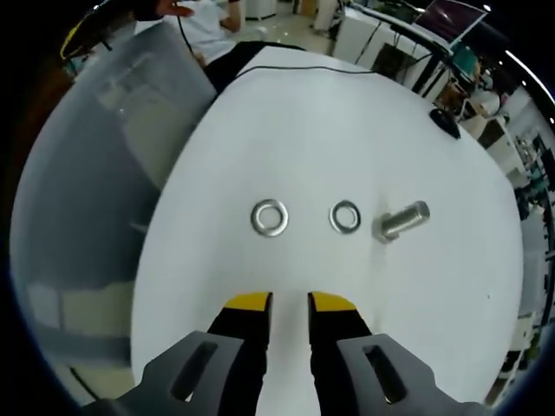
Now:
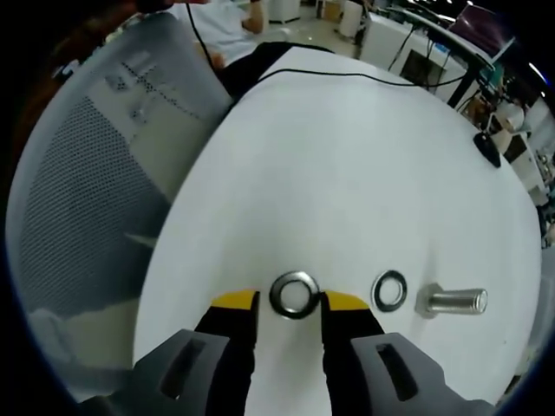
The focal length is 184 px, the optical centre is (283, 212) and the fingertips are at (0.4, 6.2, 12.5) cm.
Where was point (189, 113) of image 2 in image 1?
[178, 106]
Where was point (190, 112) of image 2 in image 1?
[179, 105]
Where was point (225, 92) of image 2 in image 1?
[209, 87]
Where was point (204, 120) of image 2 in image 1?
[191, 111]
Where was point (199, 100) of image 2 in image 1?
[189, 94]
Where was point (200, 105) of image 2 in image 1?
[188, 98]
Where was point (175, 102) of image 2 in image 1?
[170, 97]
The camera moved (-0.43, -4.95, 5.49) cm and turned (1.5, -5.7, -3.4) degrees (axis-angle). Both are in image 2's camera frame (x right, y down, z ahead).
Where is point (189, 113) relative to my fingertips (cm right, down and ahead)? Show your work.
Same point in image 1: (178, 106)
Lens distortion: too large to triangulate
Estimated depth ≈ 16.4 cm
Right of the camera ≈ -10.5 cm
Down from the camera ≈ -11.0 cm
From the fingertips = (right, down, depth) - fingertips = (-10.5, -11.0, 16.4) - (0.4, 6.2, 12.5) = (-10.9, -17.2, 3.9) cm
Between the fingers? no
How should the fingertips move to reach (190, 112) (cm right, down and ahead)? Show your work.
Same point in image 1: (179, 105)
Lens distortion: too large to triangulate
Estimated depth ≈ 16.5 cm
Right of the camera ≈ -10.4 cm
Down from the camera ≈ -11.2 cm
From the fingertips = (right, down, depth) - fingertips = (-10.4, -11.2, 16.5) - (0.4, 6.2, 12.5) = (-10.8, -17.4, 4.0) cm
Between the fingers? no
